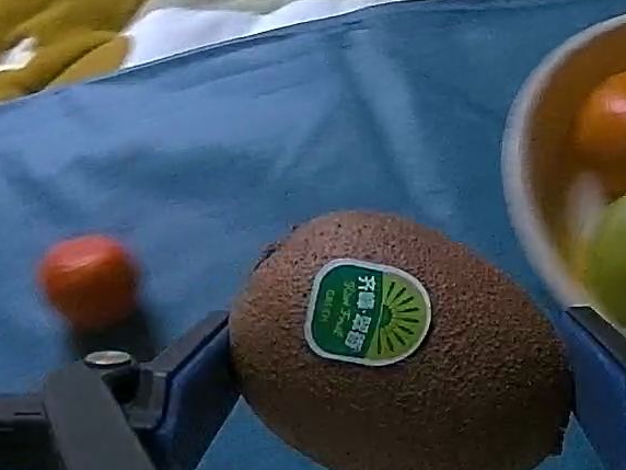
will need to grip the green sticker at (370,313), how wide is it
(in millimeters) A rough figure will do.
19mm
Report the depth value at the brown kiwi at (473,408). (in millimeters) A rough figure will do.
120mm
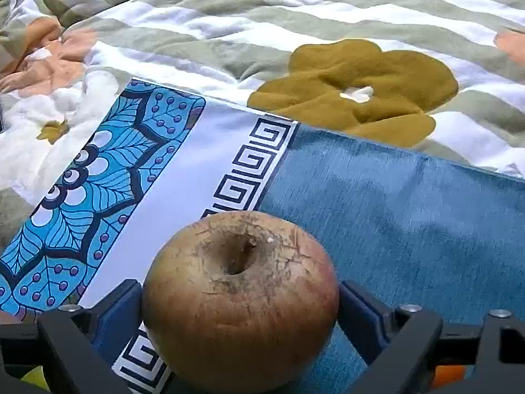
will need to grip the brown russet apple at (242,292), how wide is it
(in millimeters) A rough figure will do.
61mm
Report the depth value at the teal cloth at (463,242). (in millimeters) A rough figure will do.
189mm
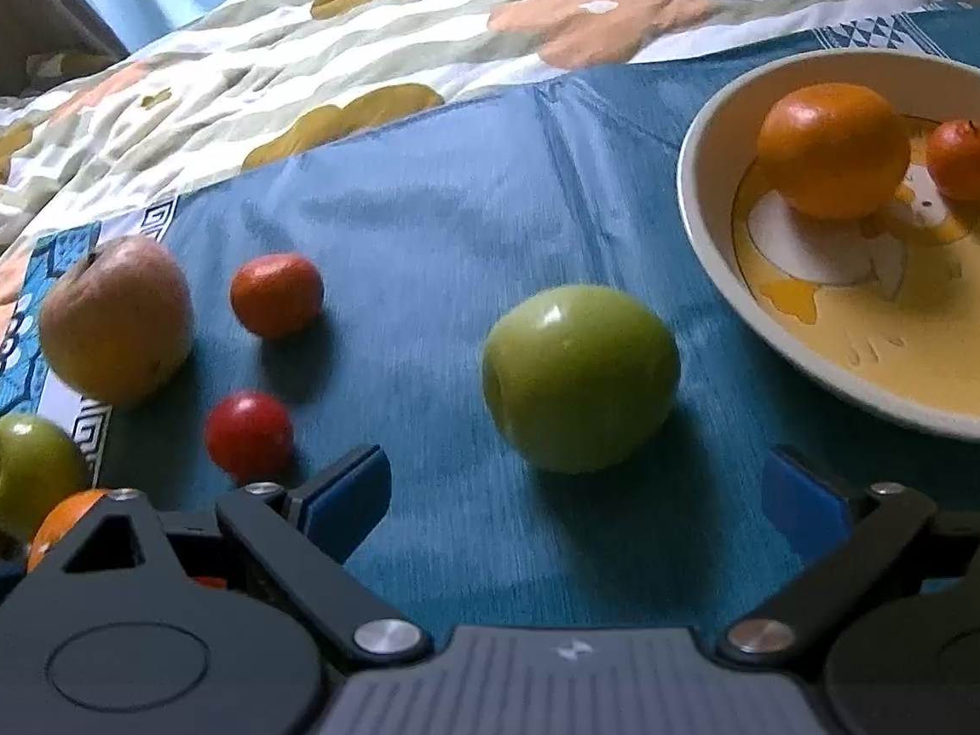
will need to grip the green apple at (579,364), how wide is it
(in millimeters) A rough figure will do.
52mm
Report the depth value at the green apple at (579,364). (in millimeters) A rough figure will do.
160mm
